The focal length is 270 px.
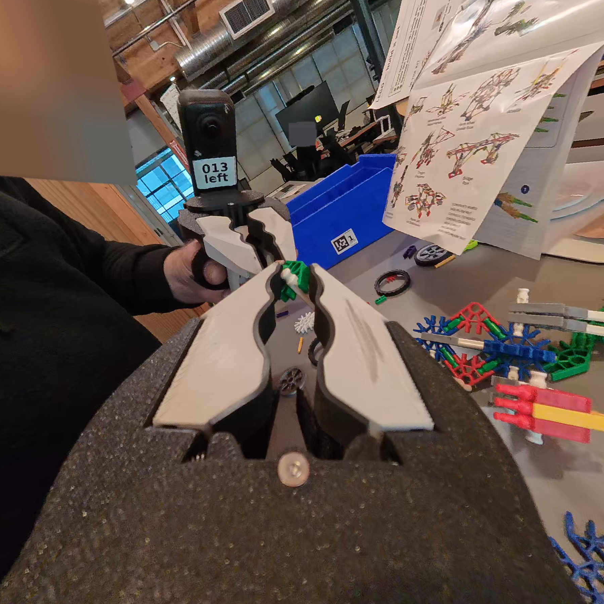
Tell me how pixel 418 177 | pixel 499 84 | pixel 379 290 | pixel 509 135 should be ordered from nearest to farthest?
pixel 509 135 < pixel 499 84 < pixel 418 177 < pixel 379 290

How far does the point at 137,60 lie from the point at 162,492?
566.0 cm

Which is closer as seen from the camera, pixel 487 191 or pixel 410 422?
pixel 410 422

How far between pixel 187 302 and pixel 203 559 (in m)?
0.356

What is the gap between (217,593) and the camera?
39mm

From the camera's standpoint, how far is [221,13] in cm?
337.8

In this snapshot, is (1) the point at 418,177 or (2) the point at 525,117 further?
(1) the point at 418,177

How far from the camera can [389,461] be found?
6.3 centimetres

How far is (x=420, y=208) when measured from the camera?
258 mm

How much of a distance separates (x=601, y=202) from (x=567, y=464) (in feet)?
0.902

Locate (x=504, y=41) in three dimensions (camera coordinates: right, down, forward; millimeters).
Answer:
(160, -207, 215)

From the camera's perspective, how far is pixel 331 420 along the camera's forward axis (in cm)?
7.5

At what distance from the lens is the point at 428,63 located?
29.8 centimetres

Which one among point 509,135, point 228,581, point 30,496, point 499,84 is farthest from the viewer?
point 499,84

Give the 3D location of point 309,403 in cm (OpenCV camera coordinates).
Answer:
(0.7, 10.4, 28.0)

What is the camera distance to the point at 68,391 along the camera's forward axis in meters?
0.206

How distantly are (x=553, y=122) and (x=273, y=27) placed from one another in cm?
565.9

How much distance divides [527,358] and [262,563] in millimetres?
207

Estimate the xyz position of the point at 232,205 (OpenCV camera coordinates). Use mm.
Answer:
(-62, -85, 236)

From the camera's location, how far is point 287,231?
19.9cm

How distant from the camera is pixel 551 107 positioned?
19.3 centimetres

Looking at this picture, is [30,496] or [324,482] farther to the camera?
[30,496]

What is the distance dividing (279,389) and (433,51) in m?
0.408
